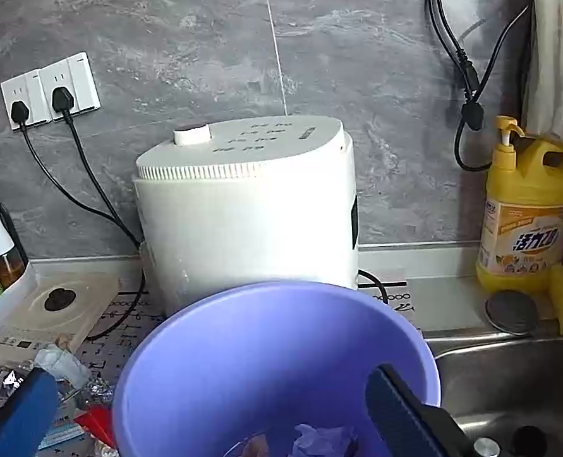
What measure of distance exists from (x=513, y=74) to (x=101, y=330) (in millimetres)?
694

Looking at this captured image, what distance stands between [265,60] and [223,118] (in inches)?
3.81

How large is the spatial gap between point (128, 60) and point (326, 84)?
10.54 inches

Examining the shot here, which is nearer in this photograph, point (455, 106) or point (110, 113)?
point (455, 106)

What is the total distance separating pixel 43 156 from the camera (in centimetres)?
53.7

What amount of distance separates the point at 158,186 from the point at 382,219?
0.345m

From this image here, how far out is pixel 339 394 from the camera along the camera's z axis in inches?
11.86

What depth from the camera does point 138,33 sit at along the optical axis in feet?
1.479

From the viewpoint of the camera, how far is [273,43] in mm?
454

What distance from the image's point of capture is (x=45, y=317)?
1.662ft

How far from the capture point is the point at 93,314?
505mm

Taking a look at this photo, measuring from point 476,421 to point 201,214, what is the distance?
18.73 inches

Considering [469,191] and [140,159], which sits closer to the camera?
[140,159]

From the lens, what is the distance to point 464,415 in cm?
45.9

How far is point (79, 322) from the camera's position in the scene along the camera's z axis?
1.600ft

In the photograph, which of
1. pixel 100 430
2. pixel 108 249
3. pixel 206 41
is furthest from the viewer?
pixel 108 249

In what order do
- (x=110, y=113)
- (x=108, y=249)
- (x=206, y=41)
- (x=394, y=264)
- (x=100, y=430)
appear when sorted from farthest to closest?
(x=108, y=249), (x=394, y=264), (x=110, y=113), (x=206, y=41), (x=100, y=430)

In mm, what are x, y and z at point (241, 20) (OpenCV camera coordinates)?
(-40, -265, 443)

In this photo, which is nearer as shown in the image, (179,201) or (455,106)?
(179,201)

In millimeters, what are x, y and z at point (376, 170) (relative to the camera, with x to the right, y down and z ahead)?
(132, -79, 517)

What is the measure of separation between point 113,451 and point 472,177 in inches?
22.02

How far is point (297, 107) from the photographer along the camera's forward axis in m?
0.490

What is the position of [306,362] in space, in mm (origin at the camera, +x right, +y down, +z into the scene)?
(23, 110, 310)
